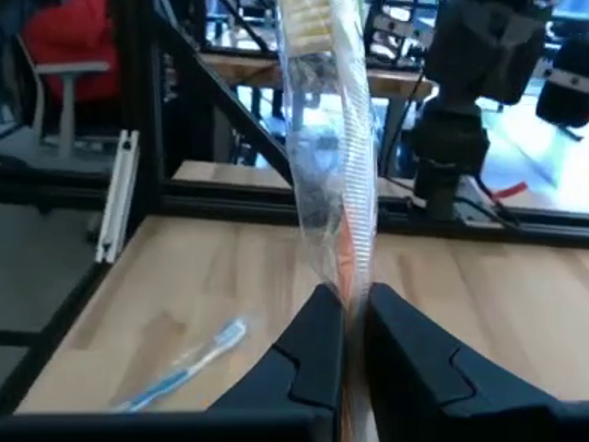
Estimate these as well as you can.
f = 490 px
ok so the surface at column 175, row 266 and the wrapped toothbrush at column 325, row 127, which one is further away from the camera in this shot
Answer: the surface at column 175, row 266
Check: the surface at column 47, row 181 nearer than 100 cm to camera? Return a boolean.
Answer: true
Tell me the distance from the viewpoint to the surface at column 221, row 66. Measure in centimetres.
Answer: about 149.4 cm
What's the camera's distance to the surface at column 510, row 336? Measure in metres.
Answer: about 0.443 m
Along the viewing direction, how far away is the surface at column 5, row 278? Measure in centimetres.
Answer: about 47.7 cm
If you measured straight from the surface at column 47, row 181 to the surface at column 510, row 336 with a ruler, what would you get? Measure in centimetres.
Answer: about 57.0 cm
